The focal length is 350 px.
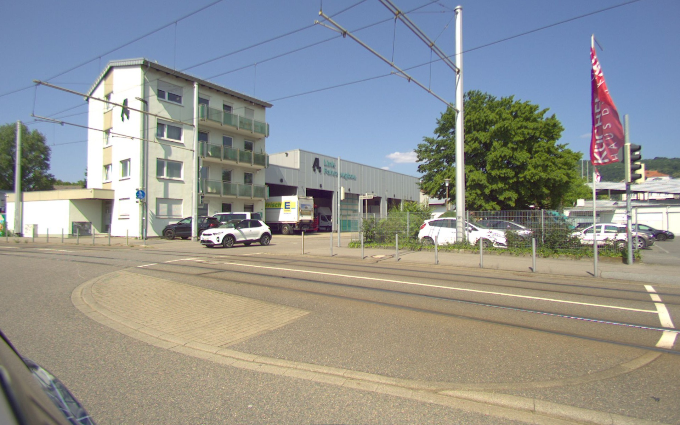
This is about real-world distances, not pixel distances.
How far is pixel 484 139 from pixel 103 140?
29953 mm

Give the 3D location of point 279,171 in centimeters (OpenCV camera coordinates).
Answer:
(-543, -373, 3453)

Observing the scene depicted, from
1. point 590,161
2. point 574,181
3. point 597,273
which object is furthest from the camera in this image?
point 574,181

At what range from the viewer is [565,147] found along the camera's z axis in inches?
1100

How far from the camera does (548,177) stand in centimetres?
2609

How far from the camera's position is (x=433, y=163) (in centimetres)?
3287

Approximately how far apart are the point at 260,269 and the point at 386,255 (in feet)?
18.7

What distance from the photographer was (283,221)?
110 feet

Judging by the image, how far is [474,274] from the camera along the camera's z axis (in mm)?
9537

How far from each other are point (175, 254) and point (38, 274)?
5.89 meters

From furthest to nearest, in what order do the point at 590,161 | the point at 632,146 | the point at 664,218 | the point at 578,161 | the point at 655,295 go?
the point at 664,218, the point at 578,161, the point at 590,161, the point at 632,146, the point at 655,295

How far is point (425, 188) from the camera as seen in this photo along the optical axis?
30.3m

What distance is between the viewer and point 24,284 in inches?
307

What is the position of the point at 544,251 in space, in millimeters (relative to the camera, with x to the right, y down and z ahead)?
(7091, 1328, 11961)

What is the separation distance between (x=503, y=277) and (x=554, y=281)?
1.13 metres

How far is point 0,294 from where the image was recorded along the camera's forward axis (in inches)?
265

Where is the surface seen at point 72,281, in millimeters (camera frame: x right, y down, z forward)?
(-6050, 1559, 8142)

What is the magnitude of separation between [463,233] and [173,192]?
68.4 ft

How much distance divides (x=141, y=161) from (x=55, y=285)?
18.8 meters

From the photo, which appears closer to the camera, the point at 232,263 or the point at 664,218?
the point at 232,263

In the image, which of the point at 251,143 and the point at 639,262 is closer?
the point at 639,262

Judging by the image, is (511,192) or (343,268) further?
(511,192)

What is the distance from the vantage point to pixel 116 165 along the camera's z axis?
86.6 feet
